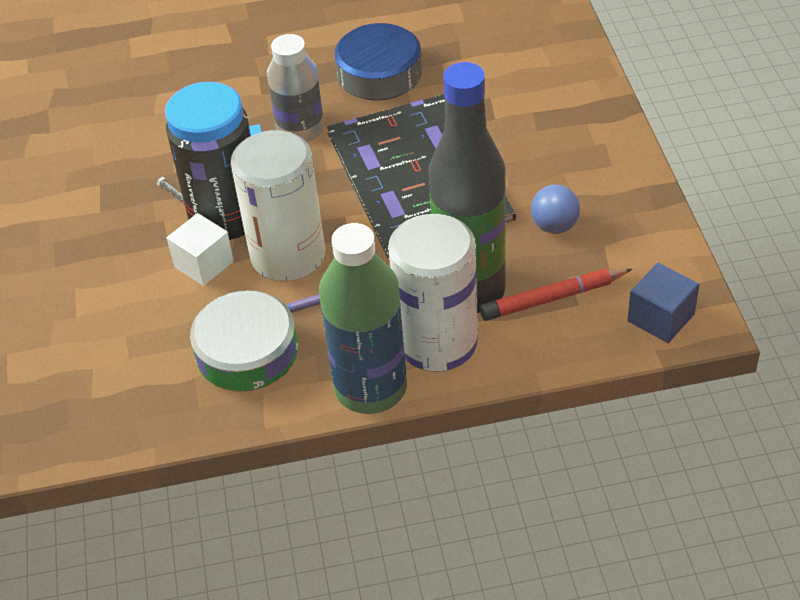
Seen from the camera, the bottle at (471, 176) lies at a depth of three feet.
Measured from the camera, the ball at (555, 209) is four feet away.
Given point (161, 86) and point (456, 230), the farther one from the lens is point (161, 86).
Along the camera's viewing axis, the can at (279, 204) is four feet out.
